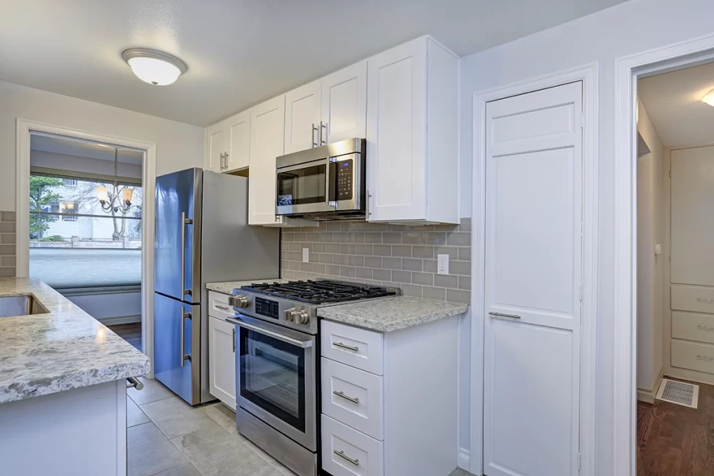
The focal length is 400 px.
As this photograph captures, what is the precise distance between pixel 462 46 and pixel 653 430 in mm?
2782

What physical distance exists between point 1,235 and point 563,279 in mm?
3564

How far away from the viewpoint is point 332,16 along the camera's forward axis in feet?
6.20

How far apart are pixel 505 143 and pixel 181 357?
2.68m

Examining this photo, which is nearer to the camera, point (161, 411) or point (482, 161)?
point (482, 161)

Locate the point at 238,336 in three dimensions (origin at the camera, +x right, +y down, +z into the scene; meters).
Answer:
(-0.76, 0.63, 2.52)

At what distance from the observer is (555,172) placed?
1898mm

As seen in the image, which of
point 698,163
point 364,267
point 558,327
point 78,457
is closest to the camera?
point 78,457

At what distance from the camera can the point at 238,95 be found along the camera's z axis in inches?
116

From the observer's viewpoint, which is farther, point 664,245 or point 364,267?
point 664,245

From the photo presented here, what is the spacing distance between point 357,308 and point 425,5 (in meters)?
1.44

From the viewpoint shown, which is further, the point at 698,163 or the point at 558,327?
the point at 698,163

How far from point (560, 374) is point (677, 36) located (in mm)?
1521

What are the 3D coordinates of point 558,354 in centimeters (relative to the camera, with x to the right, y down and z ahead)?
(96, 55, 187)

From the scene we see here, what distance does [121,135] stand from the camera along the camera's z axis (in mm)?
3304

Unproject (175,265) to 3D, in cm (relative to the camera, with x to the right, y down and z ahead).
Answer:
(-139, 21, 305)

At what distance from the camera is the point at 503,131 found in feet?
6.81

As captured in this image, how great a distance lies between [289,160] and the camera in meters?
2.67

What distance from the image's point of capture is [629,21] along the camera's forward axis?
1.72m

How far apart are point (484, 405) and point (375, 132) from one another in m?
1.59

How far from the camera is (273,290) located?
95.6 inches

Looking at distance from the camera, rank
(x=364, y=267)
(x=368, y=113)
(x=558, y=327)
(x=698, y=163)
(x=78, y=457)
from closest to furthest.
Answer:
1. (x=78, y=457)
2. (x=558, y=327)
3. (x=368, y=113)
4. (x=364, y=267)
5. (x=698, y=163)

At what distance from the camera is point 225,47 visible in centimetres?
220
